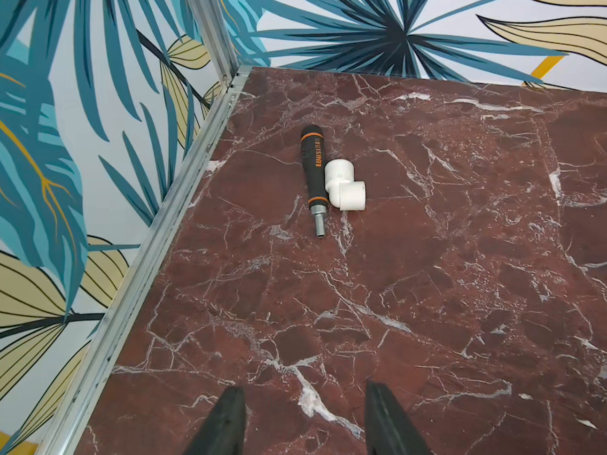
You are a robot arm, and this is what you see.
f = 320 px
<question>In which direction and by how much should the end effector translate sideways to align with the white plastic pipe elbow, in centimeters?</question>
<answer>4.9 cm to the right to line up with the white plastic pipe elbow.</answer>
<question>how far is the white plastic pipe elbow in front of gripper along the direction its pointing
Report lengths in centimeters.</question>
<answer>The white plastic pipe elbow: 29.6 cm.</answer>
